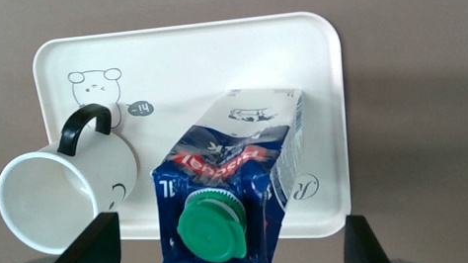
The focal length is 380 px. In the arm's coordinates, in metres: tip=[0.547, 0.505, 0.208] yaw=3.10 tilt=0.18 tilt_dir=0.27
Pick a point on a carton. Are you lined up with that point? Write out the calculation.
Carton: at (224, 173)
Spot straight below the gripper: (238, 219)
Gap right in the image ≈ -0.012 m
Gap up in the image ≈ 0.009 m
Image right, in the arm's axes = (cos(yaw), sin(yaw)) = (cos(3.10), sin(3.10)) = (-0.999, 0.042)
Image up, in the arm's axes = (-sin(yaw), cos(yaw)) = (-0.042, -0.999)
Move = gap right × image right + gap up × image up = -0.012 × (-0.999, 0.042) + 0.009 × (-0.042, -0.999) = (0.012, -0.009) m
Target = tip + move = (0.547, 0.505) + (0.012, -0.009) = (0.559, 0.496) m
Length of the move = √(0.012² + (-0.009)²) = 0.015 m
Lined up (within 0.02 m)? 0.015 < 0.02, so yes
